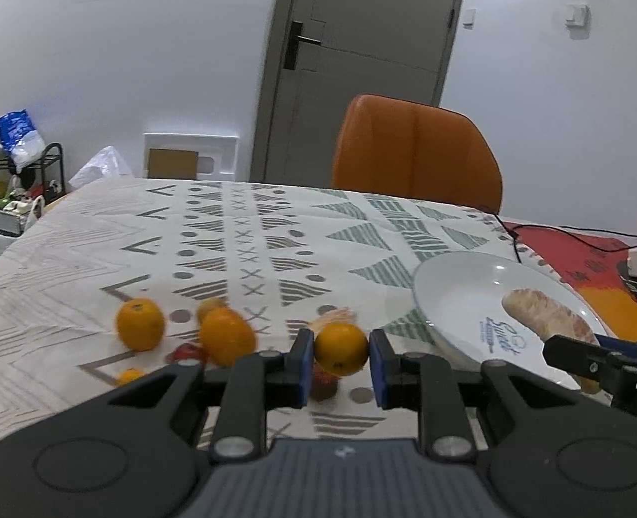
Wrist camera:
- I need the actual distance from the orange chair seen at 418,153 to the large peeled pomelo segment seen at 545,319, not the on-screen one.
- 76.3cm.
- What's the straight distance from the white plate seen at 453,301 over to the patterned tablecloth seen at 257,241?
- 21.7cm.
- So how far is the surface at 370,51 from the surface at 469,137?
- 95.9cm.
